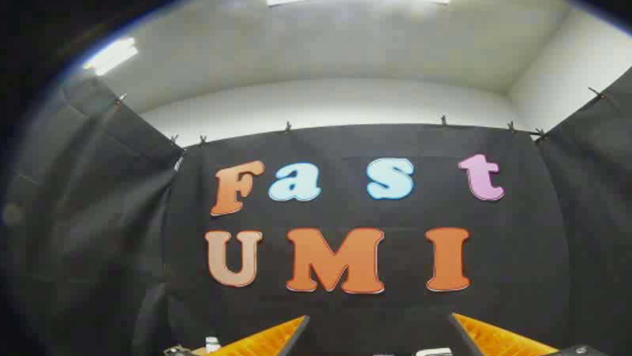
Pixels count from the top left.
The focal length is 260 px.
Prompt: Depth to the surface at (175, 338), please. (Unit: metres) Tell me briefly.
Response: 0.847 m from the camera.

Prompt: Estimate depth: the surface at (218, 310). (Unit: metres) Tell me briefly.
Response: About 0.880 m from the camera.

Prompt: What's the camera's distance to the surface at (448, 135), in metres? Tell me briefly.
Response: It's roughly 1.006 m from the lens.

Prompt: Check: the surface at (448, 111) nearer than 3.5 m to camera? Yes or no?
Response: Yes.

Prompt: What depth would a depth sensor at the camera report for the surface at (161, 195), in metres? Tell me briefly.
Response: Roughly 1.126 m.

Prompt: How far into the scene is the surface at (256, 219), counting from the camera, in metres? Tell me briefly.
Response: I'd estimate 1.005 m.

Prompt: I'd like the distance from the camera to the surface at (243, 334). (Unit: metres) Tell me briefly.
Response: Estimated at 0.809 m.

